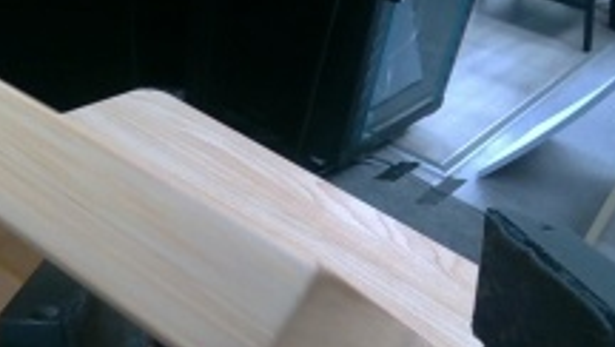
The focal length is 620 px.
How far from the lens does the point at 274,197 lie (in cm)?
47.4

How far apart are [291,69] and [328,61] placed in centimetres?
10.2

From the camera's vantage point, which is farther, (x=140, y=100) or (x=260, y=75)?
(x=260, y=75)

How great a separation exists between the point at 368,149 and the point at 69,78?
896mm

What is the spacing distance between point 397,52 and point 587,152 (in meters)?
0.868

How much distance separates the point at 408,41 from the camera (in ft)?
5.929

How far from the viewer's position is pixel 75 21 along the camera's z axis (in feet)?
4.250

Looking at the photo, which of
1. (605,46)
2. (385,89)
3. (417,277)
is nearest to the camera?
(417,277)

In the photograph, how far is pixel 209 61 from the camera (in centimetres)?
159.3

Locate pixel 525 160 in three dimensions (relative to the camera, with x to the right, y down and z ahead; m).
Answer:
(0.702, -0.039, 2.072)

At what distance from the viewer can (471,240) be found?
1.638 meters

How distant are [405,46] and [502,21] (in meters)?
1.688

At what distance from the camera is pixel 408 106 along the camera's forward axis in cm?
200.1

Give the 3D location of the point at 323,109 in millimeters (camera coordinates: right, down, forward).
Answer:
(37, -163, 1613)

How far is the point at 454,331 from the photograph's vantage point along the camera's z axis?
1.270 ft

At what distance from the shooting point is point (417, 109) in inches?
81.23

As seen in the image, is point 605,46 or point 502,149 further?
point 605,46
